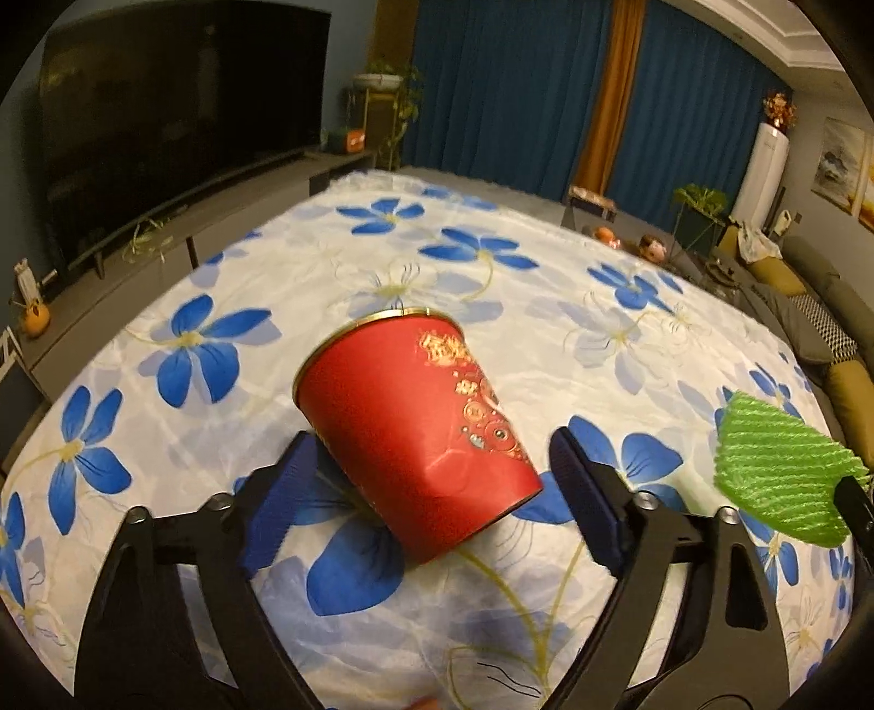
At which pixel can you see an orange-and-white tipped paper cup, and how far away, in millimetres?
orange-and-white tipped paper cup not found

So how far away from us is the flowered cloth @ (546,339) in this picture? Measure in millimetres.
228 mm

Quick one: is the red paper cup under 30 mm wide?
no

